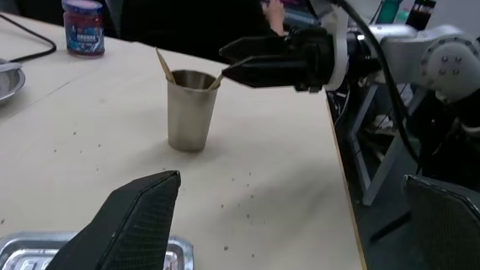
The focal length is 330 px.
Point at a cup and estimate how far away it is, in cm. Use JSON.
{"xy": [189, 112], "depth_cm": 36.9}
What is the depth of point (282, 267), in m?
0.29
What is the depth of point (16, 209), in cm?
27.9
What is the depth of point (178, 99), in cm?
35.9
